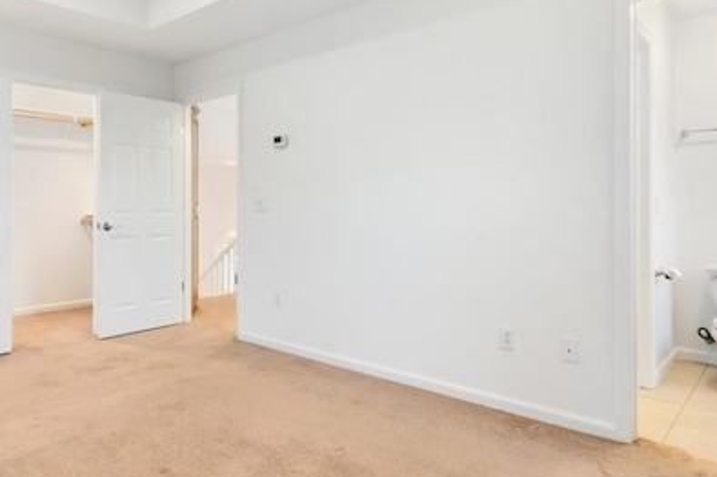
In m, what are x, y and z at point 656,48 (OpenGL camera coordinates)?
(1.89, 1.25, -3.68)

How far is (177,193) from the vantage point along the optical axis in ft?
15.2

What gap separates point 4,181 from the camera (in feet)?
11.4

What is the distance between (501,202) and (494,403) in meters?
1.08

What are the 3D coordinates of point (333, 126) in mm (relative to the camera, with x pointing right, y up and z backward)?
(-187, 785, -3644)

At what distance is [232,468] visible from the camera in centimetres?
219

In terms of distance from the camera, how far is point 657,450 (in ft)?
8.65

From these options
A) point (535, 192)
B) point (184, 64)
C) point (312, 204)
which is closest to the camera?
point (535, 192)

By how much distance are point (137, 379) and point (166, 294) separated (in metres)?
1.48

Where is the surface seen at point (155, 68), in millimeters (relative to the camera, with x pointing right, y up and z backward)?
(-1895, 1589, -4592)

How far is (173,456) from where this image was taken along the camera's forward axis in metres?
2.26

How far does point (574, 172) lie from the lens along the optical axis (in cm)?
276

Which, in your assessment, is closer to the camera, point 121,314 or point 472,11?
point 472,11

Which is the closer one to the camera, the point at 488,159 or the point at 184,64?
the point at 488,159

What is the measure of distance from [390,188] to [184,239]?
7.42 feet

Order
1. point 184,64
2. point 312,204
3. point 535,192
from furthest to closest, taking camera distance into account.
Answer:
point 184,64, point 312,204, point 535,192

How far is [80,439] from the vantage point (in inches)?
92.1

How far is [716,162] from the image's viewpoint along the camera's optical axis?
4.13 meters

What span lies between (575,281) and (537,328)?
31 cm

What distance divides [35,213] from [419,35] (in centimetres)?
414

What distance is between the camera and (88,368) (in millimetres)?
3347

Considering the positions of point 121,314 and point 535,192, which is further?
point 121,314

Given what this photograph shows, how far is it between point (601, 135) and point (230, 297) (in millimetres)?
4728
